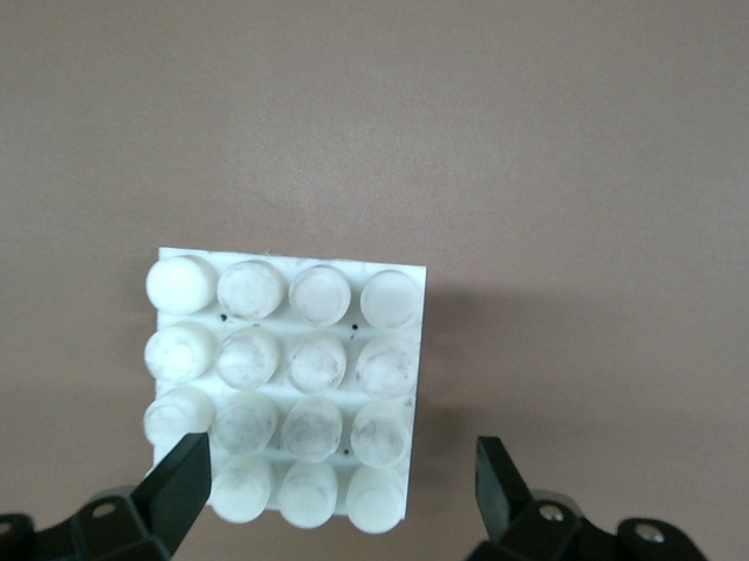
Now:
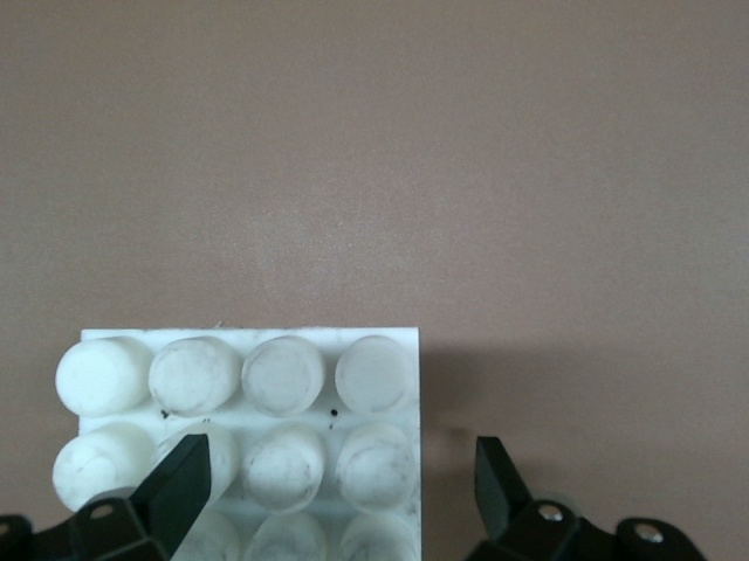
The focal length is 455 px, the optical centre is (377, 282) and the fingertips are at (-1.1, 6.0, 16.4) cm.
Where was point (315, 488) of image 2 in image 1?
[339, 379]
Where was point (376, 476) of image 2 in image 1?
[385, 374]
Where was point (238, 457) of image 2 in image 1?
[281, 355]
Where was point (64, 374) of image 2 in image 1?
[152, 282]
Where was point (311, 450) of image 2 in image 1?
[338, 352]
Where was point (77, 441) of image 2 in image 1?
[163, 332]
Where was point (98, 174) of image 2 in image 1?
[171, 118]
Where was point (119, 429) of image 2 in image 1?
[192, 326]
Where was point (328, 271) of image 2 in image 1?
[357, 215]
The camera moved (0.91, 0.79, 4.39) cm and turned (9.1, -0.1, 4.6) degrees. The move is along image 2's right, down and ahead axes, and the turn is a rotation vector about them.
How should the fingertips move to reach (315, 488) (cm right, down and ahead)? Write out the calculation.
In image 1: (339, 379)
Lens distortion: small
With the camera's turn undone = (339, 379) rotated by (-9.1, 0.1, -4.6) degrees = (349, 461)
Disparity in x = 349 - 315 = 34 px
Pixels from centre = 349 - 377 = -28 px
Depth = (focal length * move right - pixels from centre * move ahead) / disparity = (455 * 0.91 - (-28) * 4.39) / 34 = (414.05 - (-122.92)) / 34 = 536.97 / 34 = 15.8 cm
Right of the camera = (x - centre x) * depth / focal length = (315 - 377) * 15.8 / 455 = -2.2 cm
Down from the camera = (y - centre y) * depth / focal length = (488 - 282) * 15.8 / 455 = 7.2 cm
From the fingertips = (right, down, depth) - fingertips = (-2.2, 7.2, 15.8) - (-1.1, 6.0, 16.4) = (-1.1, 1.2, -0.6) cm
Would the fingertips close on that exact spot? maybe
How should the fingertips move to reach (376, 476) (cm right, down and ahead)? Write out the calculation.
In image 1: (385, 374)
Lens distortion: small
With the camera's turn undone = (385, 374) rotated by (-9.1, 0.1, -4.6) degrees = (397, 451)
Disparity in y = 451 - 476 = -25 px
Pixels from centre = 451 - 282 = 169 px
Depth = (focal length * move down - pixels from centre * move ahead) / disparity = (455 * 0.79 - 169 * 4.39) / (-25) = (359.45 - 741.91) / (-25) = -382.46 / (-25) = 15.3 cm
Right of the camera = (x - centre x) * depth / focal length = (376 - 377) * 15.3 / 455 = 0.0 cm
Down from the camera = (y - centre y) * depth / focal length = (476 - 282) * 15.3 / 455 = 6.5 cm
From the fingertips = (right, down, depth) - fingertips = (0.0, 6.5, 15.3) - (-1.1, 6.0, 16.4) = (1.1, 0.5, -1.1) cm
Would the fingertips close on that exact spot? yes
